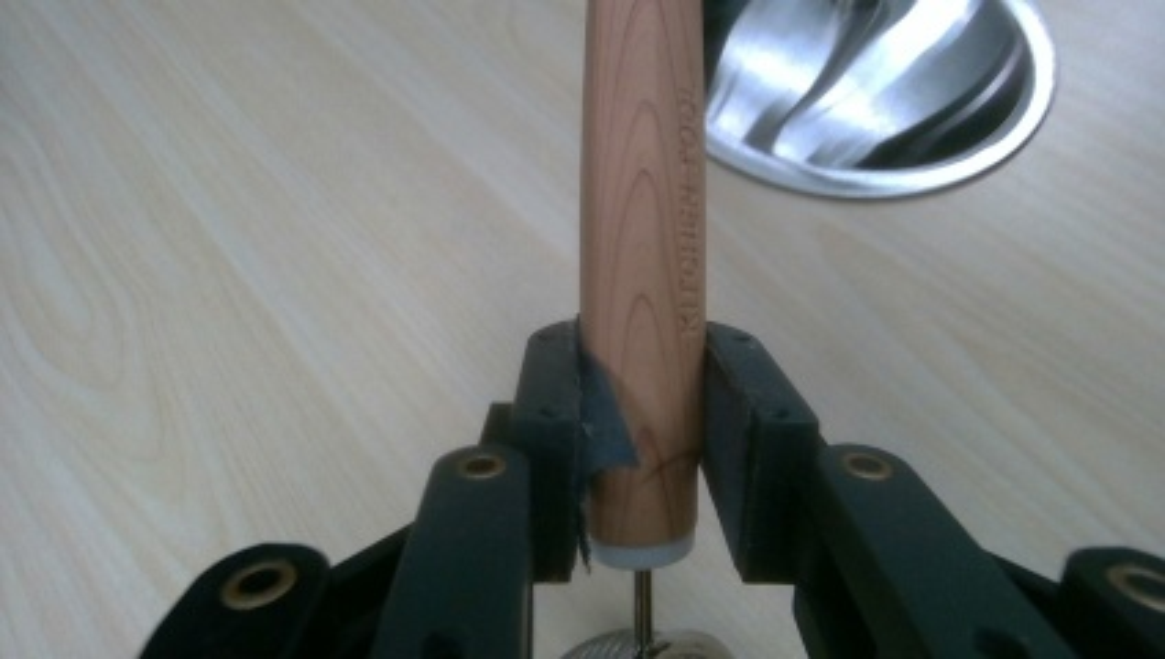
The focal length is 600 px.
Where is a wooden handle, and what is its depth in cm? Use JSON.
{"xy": [641, 317], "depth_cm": 9.0}
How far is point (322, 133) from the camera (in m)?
0.22
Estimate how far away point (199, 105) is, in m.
0.23
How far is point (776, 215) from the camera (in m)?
0.19
